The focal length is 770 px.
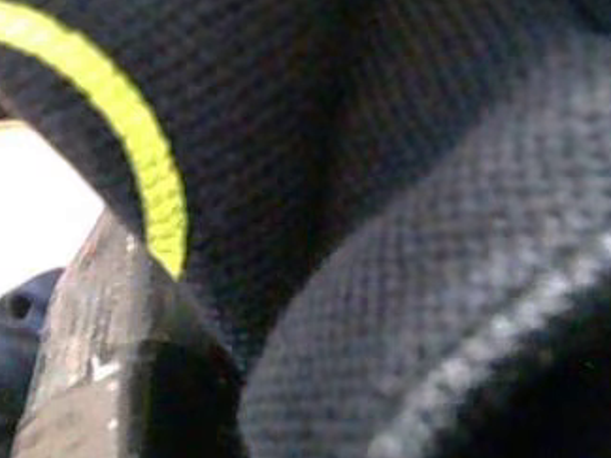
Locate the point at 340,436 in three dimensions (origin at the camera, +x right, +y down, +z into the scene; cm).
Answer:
(0.3, 1.8, 7.2)

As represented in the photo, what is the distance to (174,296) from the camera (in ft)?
0.22

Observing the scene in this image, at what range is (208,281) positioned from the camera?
0.06 m

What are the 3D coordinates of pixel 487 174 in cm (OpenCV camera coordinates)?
(1.5, -0.5, 6.6)

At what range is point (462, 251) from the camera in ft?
0.22

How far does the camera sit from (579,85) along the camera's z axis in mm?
64

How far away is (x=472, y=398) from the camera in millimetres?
66

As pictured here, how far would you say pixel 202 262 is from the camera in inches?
2.41

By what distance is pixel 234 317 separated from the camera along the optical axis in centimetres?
6.4

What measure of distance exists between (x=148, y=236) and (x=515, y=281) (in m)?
0.03

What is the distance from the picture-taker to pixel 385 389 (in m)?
0.07

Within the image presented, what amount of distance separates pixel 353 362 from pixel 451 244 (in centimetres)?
1.4

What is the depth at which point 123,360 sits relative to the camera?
6.5 centimetres

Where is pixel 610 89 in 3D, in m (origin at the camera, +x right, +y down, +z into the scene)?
(0.025, -0.011, 0.063)
